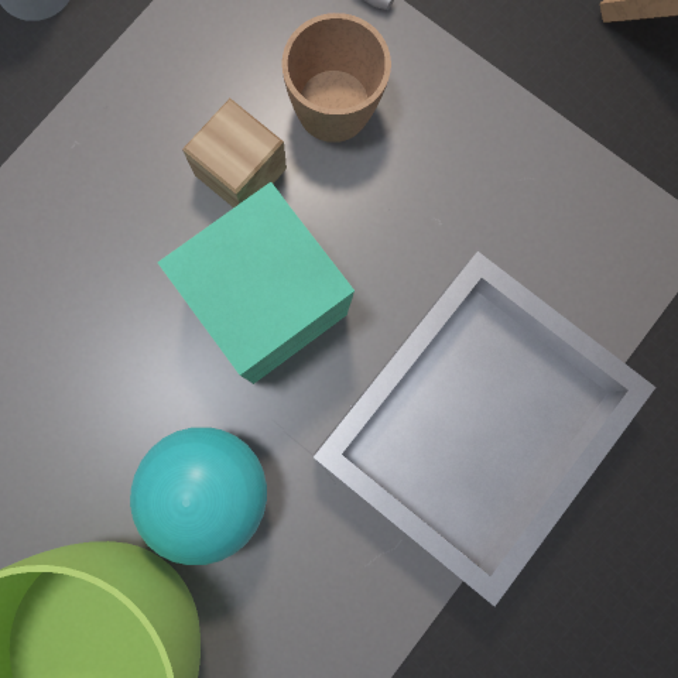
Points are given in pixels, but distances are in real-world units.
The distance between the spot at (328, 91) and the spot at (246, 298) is 13.1 cm.
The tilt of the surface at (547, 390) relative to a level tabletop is 0°.
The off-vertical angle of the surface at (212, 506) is 68°.
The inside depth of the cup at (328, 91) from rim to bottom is 3.4 cm.
